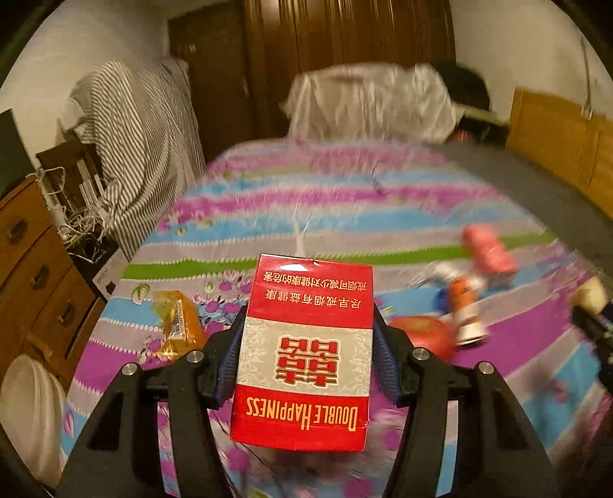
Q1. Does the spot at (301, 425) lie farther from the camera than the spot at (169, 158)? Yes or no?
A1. no

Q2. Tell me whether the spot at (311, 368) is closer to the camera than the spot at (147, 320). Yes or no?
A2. yes

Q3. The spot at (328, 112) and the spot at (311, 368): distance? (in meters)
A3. I get 1.409 metres.

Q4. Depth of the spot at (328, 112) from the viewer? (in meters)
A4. Estimated at 1.186 metres.

